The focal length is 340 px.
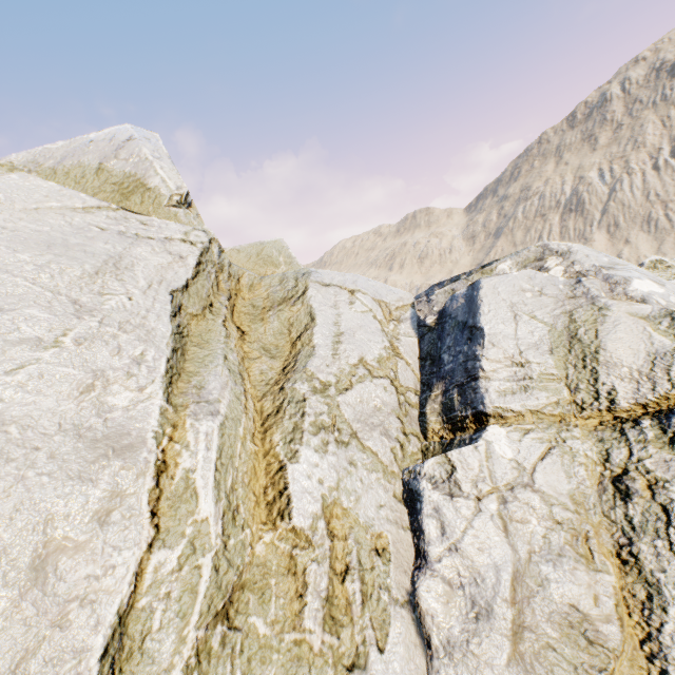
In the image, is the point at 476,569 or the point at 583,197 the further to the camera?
the point at 583,197

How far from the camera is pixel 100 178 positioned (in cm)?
721

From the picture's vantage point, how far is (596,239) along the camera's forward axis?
5141 centimetres

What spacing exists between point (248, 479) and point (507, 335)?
4.87 metres

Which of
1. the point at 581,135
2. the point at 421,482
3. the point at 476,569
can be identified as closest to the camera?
the point at 476,569

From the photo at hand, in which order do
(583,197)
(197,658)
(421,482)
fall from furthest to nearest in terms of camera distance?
1. (583,197)
2. (421,482)
3. (197,658)

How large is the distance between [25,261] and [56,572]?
3.86 meters

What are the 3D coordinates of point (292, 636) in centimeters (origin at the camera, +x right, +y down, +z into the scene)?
(-49, 326, 368)

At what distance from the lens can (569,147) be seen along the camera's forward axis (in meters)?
73.2

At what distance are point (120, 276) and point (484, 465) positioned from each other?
6.06 meters

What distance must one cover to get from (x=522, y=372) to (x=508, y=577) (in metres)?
2.95

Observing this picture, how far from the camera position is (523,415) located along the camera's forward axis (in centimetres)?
525

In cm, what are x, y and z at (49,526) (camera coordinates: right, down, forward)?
(-245, 161, 287)

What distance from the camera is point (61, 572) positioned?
2.74 m

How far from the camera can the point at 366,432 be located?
5746 millimetres

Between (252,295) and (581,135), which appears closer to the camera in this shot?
(252,295)

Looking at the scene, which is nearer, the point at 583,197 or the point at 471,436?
the point at 471,436

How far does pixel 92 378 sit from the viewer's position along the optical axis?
3.88m

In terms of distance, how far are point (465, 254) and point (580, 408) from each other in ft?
260

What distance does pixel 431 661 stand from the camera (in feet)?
12.6

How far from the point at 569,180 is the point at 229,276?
78.8 meters

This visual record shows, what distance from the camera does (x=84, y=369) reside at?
3898mm

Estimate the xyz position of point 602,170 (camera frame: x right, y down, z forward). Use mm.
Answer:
(46346, -29208, 58969)
